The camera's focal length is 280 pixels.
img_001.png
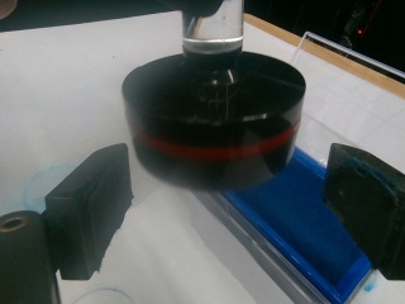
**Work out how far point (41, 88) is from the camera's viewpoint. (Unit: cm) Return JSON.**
{"value_cm": 28.3}

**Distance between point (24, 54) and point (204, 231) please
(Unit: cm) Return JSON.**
{"value_cm": 31.0}

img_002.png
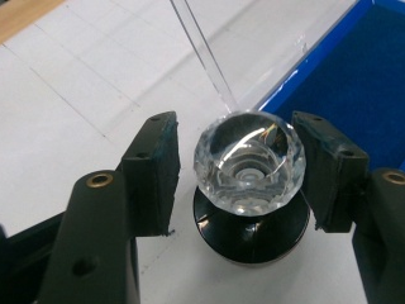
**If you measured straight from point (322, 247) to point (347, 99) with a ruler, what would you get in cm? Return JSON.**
{"value_cm": 8.0}

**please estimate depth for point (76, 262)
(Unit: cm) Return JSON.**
{"value_cm": 5.4}

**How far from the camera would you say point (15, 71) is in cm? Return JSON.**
{"value_cm": 22.9}

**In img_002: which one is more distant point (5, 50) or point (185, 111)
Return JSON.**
{"value": "point (5, 50)"}

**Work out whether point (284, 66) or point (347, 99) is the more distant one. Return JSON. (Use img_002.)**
{"value": "point (284, 66)"}

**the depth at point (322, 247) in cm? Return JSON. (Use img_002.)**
{"value_cm": 12.8}

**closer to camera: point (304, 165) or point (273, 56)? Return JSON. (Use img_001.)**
{"value": "point (304, 165)"}

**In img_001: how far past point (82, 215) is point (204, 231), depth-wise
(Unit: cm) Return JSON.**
{"value_cm": 11.7}

